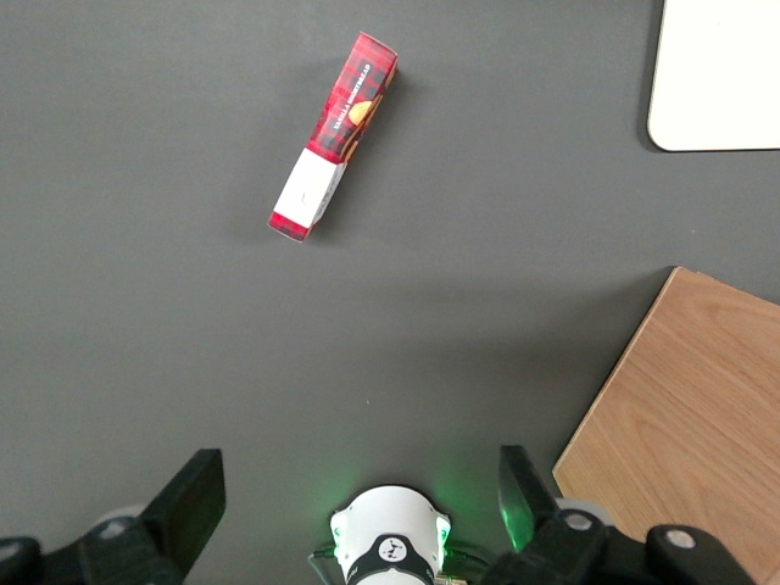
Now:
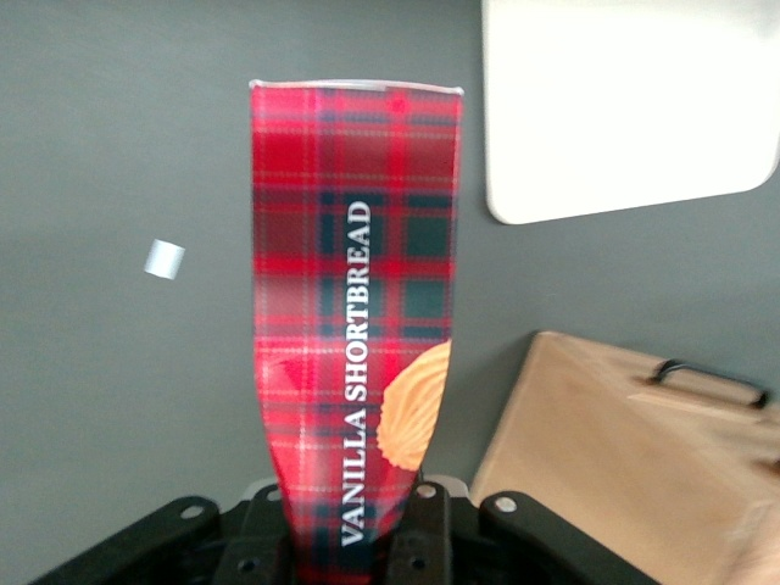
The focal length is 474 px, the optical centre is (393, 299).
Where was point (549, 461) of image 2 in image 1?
[678, 378]
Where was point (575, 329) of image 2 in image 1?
[714, 272]
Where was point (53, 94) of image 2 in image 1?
out of view
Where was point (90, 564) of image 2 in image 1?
on the gripper
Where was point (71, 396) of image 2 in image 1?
[253, 252]
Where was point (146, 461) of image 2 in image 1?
[298, 325]
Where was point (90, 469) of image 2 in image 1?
[253, 323]
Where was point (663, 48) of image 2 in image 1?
out of view
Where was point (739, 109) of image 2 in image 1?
out of view
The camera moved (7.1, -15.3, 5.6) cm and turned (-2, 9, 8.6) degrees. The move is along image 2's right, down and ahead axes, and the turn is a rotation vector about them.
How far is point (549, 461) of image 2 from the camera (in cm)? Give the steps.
Same point in image 1: (678, 378)
Lens distortion: small
Corrected for the turn = (678, 378) rotated by (2, -9, -8.6) degrees = (591, 321)
Parallax in y = 321 - 461 = -140 px
Pixels from centre = 321 - 299 = 22 px
Depth = (focal length * move down - pixels from centre * move ahead) / parallax = (474 * (-15.3) - 22 * 5.6) / (-140) = (-7252.2 - 123.2) / (-140) = -7375.4 / (-140) = 52.7 cm
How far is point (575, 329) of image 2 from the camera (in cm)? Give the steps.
Same point in image 1: (714, 272)
Lens distortion: small
Corrected for the turn = (714, 272) rotated by (2, -9, -8.6) degrees = (608, 220)
Parallax in y = 220 - 329 = -109 px
Pixels from centre = 220 - 299 = -79 px
Depth = (focal length * move down - pixels from centre * move ahead) / parallax = (474 * (-15.3) - (-79) * 5.6) / (-109) = (-7252.2 - (-442.4)) / (-109) = -6809.8 / (-109) = 62.5 cm
